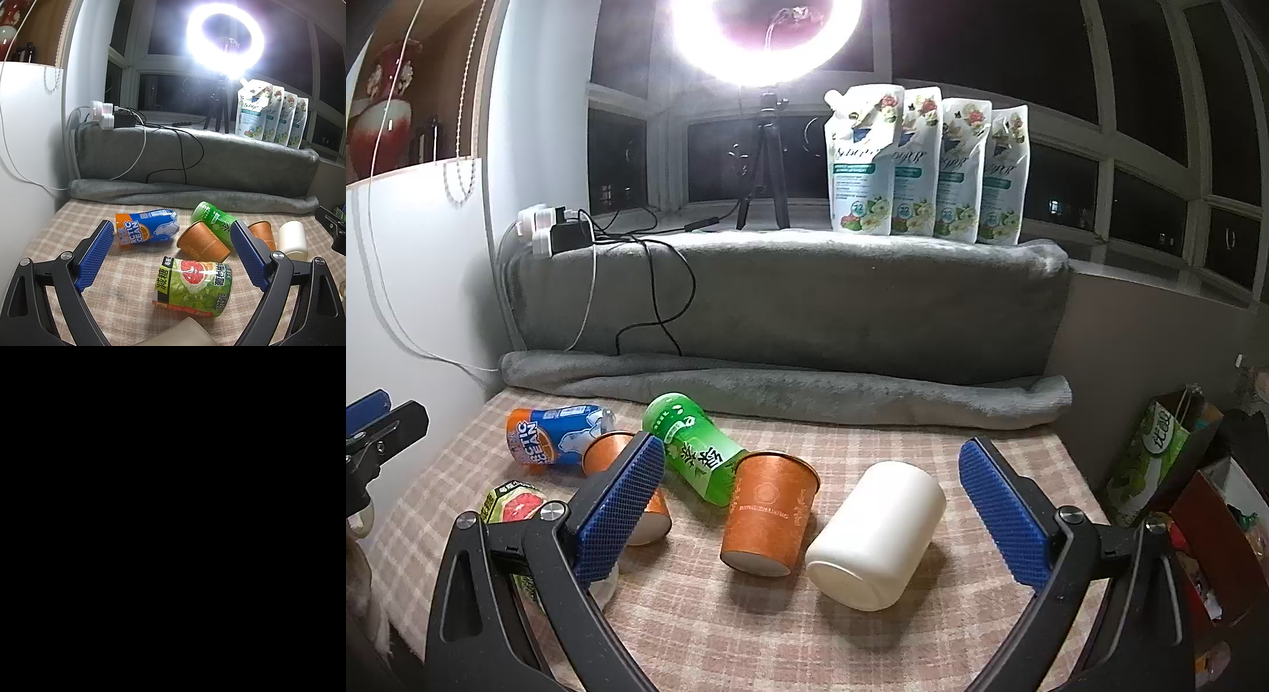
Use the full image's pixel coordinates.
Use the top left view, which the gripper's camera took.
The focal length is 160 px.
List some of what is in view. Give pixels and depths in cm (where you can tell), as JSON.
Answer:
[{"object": "blue-orange cup", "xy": [146, 230], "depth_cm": 28.9}, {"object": "padded ledge", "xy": [196, 157], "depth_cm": 43.5}, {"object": "grapefruit-print cup", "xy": [194, 286], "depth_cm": 16.0}, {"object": "white cabinet", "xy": [2, 159]}]

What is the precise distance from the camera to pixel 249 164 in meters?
0.44

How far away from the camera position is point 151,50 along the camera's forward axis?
0.92m

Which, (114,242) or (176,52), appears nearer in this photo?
(114,242)

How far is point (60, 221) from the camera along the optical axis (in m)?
0.33

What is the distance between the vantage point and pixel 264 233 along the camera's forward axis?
0.28 meters

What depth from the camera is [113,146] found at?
16.93 inches

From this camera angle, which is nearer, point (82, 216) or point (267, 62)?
point (82, 216)

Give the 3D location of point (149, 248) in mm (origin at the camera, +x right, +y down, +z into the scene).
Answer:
(-47, 151, 303)

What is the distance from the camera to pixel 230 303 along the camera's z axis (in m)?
0.19

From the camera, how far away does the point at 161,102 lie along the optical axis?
1132mm

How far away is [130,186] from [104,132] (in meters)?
0.17

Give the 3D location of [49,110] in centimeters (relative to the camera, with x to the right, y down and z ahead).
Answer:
(-33.8, -17.3, 32.9)

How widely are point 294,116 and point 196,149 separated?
46.5cm

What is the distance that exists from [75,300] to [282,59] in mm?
1615

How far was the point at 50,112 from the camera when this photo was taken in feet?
1.11

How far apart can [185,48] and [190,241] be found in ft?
3.95

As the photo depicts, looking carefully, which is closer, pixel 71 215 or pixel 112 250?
pixel 112 250
